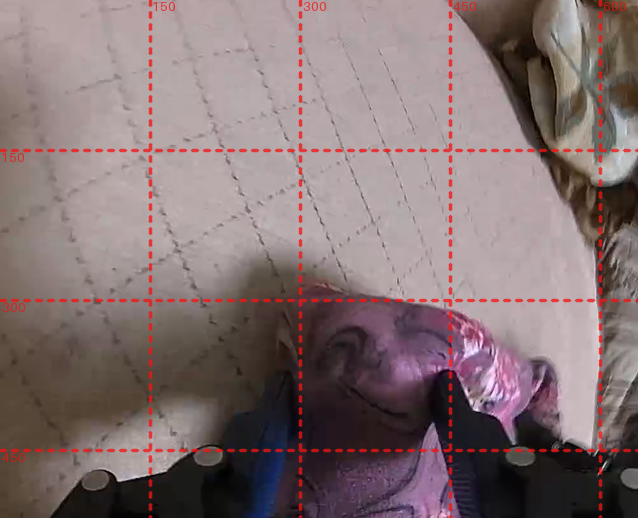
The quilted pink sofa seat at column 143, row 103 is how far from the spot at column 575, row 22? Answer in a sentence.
The distance of the spot at column 575, row 22 from the quilted pink sofa seat at column 143, row 103 is about 43.6 centimetres.
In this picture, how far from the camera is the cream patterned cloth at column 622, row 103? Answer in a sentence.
The distance from the camera to the cream patterned cloth at column 622, row 103 is 31.9 centimetres.
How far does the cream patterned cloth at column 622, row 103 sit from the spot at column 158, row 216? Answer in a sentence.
The real-world distance between the spot at column 158, row 216 and the cream patterned cloth at column 622, row 103 is approximately 46.5 centimetres.
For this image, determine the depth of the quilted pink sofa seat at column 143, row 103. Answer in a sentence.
The z-distance from the camera to the quilted pink sofa seat at column 143, row 103 is 13.6 centimetres.
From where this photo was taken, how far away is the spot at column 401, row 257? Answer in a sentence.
Seen from the camera, the spot at column 401, row 257 lies at a depth of 21.6 centimetres.
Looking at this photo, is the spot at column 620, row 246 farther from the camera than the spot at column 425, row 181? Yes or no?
Yes
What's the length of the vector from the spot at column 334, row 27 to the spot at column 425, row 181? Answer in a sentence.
The estimated distance from the spot at column 425, row 181 to the spot at column 334, row 27 is 11.9 centimetres.
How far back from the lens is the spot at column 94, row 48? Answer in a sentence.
The spot at column 94, row 48 sits 12.4 centimetres from the camera.
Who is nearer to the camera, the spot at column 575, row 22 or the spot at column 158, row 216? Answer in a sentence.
Of the spot at column 575, row 22 and the spot at column 158, row 216, the camera is closer to the spot at column 158, row 216.
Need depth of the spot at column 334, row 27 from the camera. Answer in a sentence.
From the viewpoint of this photo, the spot at column 334, row 27 is 22.4 centimetres away.
